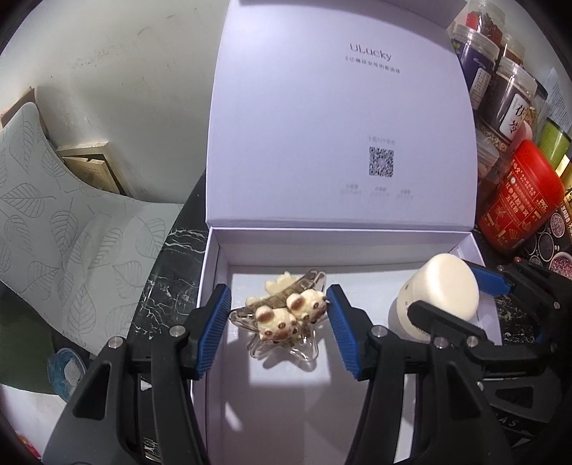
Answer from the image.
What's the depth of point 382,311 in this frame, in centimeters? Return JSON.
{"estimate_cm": 16.2}

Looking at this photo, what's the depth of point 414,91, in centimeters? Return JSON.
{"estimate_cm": 12.0}

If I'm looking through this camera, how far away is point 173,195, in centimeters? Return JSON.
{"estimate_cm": 60.7}

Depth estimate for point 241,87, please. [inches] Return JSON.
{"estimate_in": 4.7}

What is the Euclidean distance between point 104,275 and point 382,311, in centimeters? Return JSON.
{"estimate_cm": 62.0}

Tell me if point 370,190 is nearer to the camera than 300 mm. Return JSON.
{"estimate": true}

